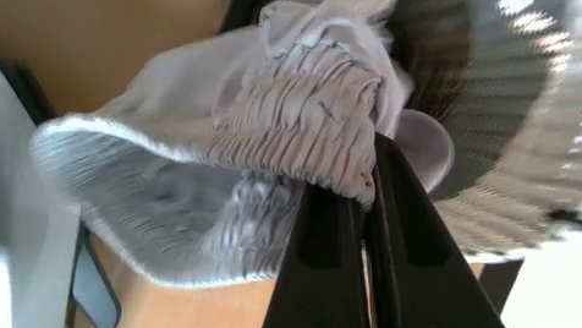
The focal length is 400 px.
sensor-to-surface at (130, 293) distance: 62 cm
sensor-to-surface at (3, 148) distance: 41 cm
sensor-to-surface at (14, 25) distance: 52 cm
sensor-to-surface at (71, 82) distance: 55 cm
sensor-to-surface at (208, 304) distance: 68 cm
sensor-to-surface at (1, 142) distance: 41 cm
